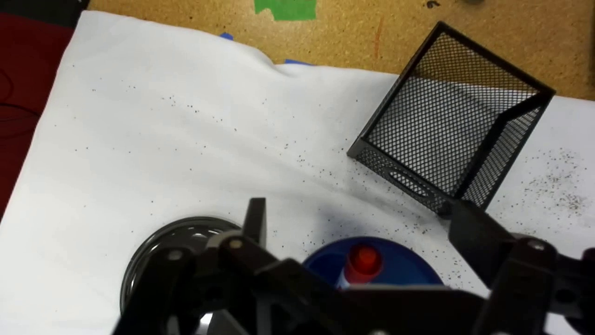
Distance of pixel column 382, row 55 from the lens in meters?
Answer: Around 0.312 metres.
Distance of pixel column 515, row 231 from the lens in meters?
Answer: Around 0.285 metres.
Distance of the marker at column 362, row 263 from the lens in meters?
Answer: Around 0.168 metres.
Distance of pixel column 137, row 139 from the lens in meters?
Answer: Around 0.290 metres.
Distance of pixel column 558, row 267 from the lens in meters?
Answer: Around 0.110 metres.
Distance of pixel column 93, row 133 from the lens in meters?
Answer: Around 0.290 metres.
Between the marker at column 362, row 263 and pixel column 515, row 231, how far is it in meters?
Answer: Around 0.191 metres.
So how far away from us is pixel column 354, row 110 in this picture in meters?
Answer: Around 0.296 metres.
